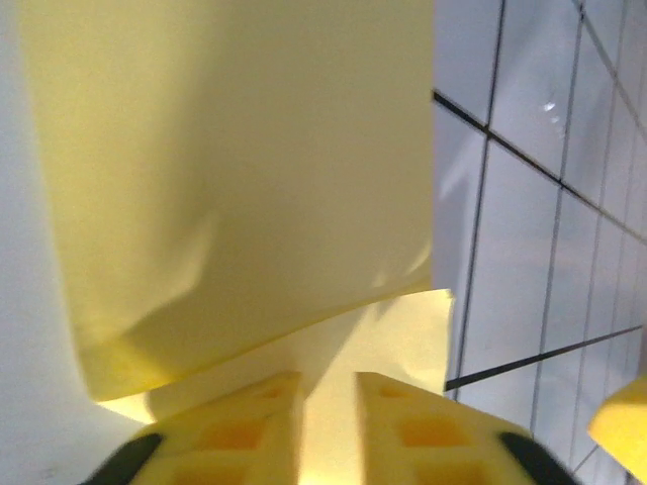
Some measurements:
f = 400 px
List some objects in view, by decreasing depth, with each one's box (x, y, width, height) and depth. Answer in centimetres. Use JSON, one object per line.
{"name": "yellow plastic object", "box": [588, 376, 59, 106], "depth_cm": 14.8}
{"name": "yellow paper sheet", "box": [102, 290, 350, 195], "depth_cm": 12.6}
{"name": "yellow paper sheet", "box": [18, 0, 415, 400], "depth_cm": 8.0}

